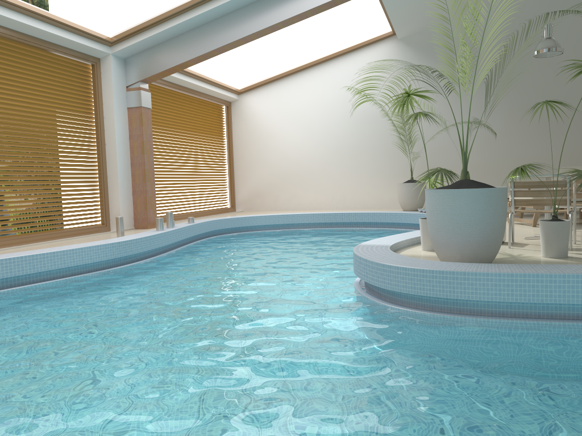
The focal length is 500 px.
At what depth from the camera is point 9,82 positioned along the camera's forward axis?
727 centimetres

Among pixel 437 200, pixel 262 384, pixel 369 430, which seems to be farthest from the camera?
pixel 437 200

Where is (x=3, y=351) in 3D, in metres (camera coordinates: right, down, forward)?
(-1.82, 0.84, 3.19)

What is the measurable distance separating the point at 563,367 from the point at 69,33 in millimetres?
7888

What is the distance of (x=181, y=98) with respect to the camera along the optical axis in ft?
38.4

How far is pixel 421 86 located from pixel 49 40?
8.24 meters

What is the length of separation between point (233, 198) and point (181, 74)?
4.05 metres

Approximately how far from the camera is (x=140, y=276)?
18.7ft

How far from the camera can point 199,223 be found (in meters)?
9.15

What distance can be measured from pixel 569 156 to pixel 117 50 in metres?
9.74

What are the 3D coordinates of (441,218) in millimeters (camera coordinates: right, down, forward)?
(1217, 2, 4080)

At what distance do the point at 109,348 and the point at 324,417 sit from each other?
165cm

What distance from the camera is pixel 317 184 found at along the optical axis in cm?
1320

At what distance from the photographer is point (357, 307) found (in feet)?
13.0

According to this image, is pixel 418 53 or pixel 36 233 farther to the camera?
pixel 418 53

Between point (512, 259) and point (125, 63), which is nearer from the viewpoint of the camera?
point (512, 259)

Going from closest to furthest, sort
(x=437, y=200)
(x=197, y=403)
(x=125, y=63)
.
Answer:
(x=197, y=403)
(x=437, y=200)
(x=125, y=63)

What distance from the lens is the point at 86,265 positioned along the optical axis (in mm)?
6070

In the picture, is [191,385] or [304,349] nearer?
[191,385]

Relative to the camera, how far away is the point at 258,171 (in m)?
13.7

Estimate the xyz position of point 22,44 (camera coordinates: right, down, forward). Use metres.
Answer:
(-3.96, -2.56, 7.44)

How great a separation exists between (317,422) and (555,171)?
1122 cm

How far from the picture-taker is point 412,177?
1153cm
